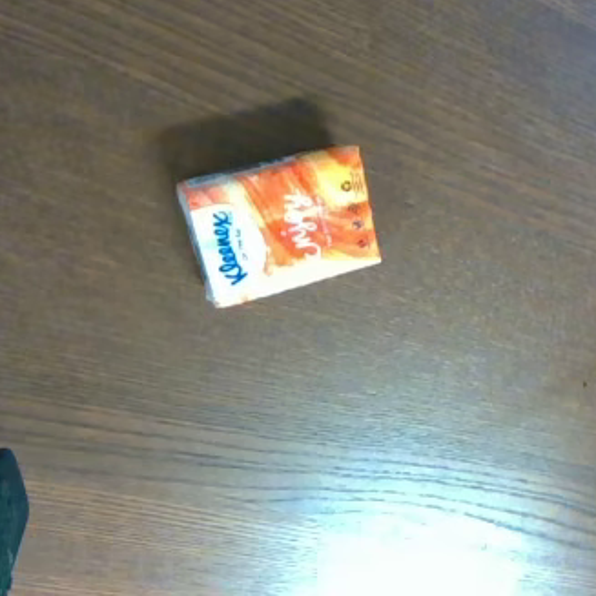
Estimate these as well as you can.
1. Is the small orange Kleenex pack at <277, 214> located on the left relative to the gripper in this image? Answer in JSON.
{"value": true}
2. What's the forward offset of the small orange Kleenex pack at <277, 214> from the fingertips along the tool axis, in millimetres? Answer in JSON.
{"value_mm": 155}
